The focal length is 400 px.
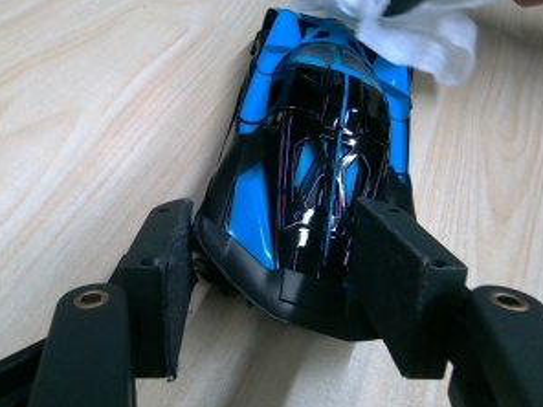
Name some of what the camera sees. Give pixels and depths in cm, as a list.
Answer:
- wipe [410, 30]: 17.5 cm
- car [309, 167]: 10.3 cm

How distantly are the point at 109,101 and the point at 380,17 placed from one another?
0.116 m

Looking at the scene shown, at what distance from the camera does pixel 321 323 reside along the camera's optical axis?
0.294ft

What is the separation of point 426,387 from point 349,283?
2.26 inches

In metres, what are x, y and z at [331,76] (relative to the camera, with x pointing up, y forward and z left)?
(0.038, 0.121, -0.018)

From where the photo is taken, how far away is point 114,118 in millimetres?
148

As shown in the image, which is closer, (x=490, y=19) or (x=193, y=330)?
(x=193, y=330)

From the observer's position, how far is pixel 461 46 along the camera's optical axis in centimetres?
17.7

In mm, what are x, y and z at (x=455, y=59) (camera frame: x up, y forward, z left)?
(62, 178, -79)

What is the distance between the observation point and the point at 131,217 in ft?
0.422

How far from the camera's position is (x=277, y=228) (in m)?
0.095

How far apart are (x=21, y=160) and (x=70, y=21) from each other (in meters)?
0.077

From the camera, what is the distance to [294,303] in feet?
0.292

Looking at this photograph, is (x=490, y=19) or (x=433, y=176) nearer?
(x=433, y=176)

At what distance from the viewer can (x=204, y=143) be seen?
152 mm

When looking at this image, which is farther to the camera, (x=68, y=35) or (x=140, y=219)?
(x=68, y=35)

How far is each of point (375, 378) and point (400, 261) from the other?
0.063 metres

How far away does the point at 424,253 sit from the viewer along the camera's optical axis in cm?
7.2
